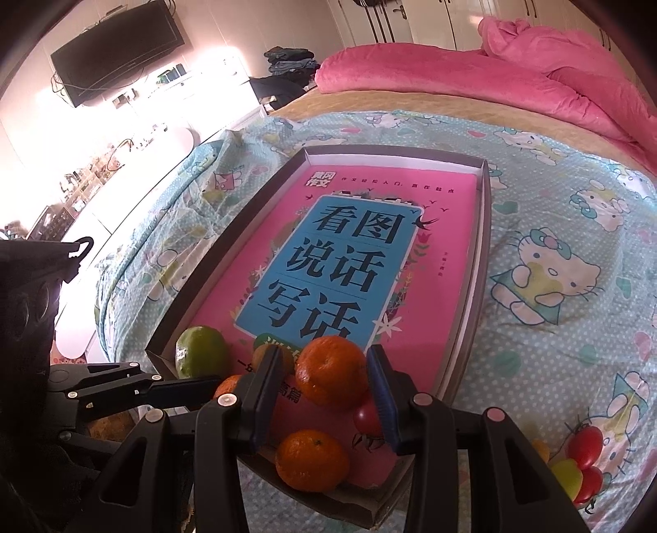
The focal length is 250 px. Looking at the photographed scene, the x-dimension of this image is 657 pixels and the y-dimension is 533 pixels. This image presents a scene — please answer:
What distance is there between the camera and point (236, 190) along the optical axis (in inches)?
13.18

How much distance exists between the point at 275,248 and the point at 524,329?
0.222 metres

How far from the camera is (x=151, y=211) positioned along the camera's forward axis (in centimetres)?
44.7

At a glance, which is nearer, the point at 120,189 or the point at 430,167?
the point at 430,167

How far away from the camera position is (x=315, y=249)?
22.0cm

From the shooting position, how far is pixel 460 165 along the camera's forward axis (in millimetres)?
208

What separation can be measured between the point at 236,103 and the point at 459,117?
1.302 m

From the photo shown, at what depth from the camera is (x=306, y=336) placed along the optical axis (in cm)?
17.6

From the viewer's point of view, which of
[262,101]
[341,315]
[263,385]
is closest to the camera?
[263,385]

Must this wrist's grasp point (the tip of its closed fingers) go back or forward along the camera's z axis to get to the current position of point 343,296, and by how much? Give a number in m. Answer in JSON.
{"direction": "forward", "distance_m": 0.056}

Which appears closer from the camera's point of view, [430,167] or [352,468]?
[352,468]

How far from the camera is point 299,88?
1.236 metres

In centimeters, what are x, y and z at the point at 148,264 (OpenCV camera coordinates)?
(-25.5, -3.2, 29.7)

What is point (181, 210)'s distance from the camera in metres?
0.358

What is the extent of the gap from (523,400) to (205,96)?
154.5cm

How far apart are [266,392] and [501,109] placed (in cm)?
61.2

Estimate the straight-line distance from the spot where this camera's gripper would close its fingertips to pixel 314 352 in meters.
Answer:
0.008

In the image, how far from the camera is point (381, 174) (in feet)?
0.836

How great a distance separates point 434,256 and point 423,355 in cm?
8.0

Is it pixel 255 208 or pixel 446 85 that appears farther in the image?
pixel 446 85

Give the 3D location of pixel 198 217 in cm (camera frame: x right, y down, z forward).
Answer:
(-18.5, -10.1, 32.5)

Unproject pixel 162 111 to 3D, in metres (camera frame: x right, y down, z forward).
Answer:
(-0.806, -0.866, 0.816)

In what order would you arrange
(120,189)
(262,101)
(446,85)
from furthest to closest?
(262,101)
(120,189)
(446,85)

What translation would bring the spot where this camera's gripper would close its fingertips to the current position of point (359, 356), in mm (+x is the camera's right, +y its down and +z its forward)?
(16, 1, 0)

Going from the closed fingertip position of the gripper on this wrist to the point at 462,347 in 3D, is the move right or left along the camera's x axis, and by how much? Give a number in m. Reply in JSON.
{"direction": "right", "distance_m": 0.073}

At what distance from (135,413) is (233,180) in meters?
0.358

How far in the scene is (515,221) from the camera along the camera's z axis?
18.3 cm
